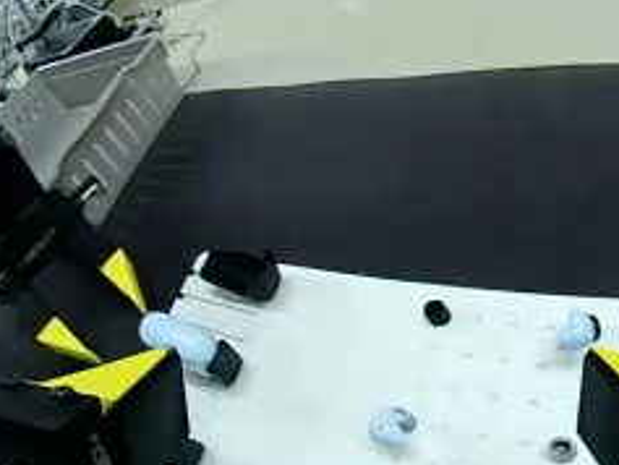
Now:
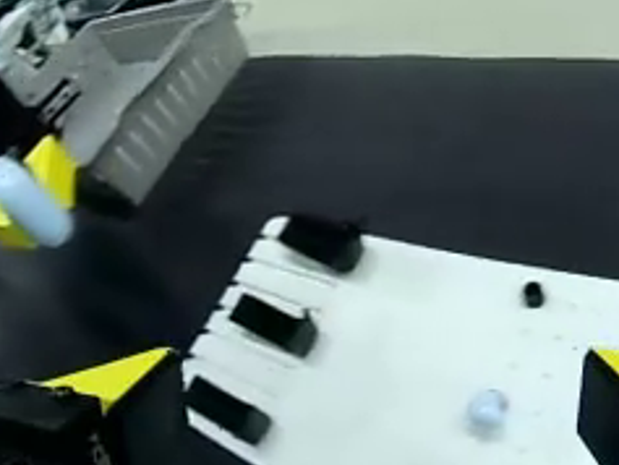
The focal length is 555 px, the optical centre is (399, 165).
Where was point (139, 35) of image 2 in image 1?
[80, 80]
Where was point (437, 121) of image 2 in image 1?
[351, 145]
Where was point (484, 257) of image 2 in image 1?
[389, 278]
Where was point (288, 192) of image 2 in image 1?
[215, 226]
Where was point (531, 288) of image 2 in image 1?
[434, 306]
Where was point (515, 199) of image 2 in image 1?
[423, 218]
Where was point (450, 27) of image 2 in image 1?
[401, 40]
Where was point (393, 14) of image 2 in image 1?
[344, 32]
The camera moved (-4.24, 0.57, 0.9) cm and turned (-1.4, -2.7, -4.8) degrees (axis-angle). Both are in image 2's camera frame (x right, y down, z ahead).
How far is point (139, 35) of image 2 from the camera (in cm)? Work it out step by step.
Match in image 1: (80, 80)
Lens distortion: too large to triangulate
Depth by eye ≈ 67.2 cm
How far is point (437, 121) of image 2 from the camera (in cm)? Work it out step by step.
Match in image 1: (351, 145)
Lens distortion: small
Corrected for the turn = (351, 145) rotated by (1.4, 2.7, 4.8) degrees = (380, 129)
Parallax in x = 380 - 437 = -57 px
Pixels from centre = 380 - 399 = -19 px
Depth = (focal length × move right - pixels from centre × move ahead) / parallax = (555 × (-4.24) - (-19) × 0.9) / (-57) = (-2353.2 - (-17.1)) / (-57) = -2336.1 / (-57) = 41.0 cm
